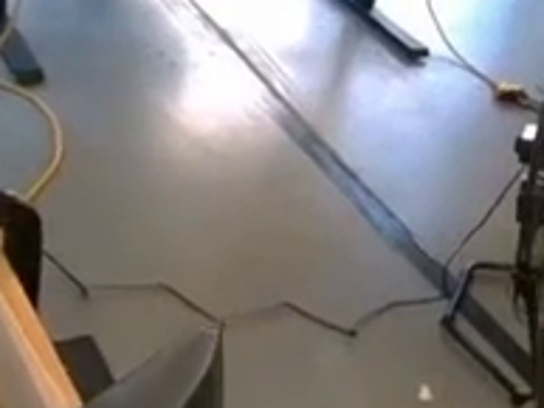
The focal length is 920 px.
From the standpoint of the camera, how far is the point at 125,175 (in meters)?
2.302

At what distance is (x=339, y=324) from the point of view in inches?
79.16

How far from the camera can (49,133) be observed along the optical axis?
2.380m

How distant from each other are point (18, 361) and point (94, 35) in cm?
248.2

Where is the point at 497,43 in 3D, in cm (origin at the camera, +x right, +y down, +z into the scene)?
(88.5, -62.9, 354.4)

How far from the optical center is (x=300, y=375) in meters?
1.854

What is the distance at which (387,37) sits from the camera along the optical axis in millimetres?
3360

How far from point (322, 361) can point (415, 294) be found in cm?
36.6

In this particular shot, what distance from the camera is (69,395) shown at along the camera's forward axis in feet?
1.807

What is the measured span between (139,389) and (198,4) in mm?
3262

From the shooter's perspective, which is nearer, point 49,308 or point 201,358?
point 201,358

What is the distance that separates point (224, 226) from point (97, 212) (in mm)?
302

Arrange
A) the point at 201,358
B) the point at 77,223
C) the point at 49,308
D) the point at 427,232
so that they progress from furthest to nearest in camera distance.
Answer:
the point at 427,232 → the point at 77,223 → the point at 49,308 → the point at 201,358

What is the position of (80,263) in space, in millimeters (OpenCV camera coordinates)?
(-416, 129, 2008)

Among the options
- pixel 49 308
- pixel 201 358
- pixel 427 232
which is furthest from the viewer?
pixel 427 232

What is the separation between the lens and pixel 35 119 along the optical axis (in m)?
2.431

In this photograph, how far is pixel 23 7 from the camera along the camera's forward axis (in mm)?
2967

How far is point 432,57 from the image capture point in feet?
10.926

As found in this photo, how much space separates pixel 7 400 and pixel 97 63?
230.6cm

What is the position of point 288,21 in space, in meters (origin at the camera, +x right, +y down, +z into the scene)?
(0.064, -0.663, 3.307)

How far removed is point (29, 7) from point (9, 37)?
290 mm

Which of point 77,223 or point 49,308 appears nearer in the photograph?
point 49,308
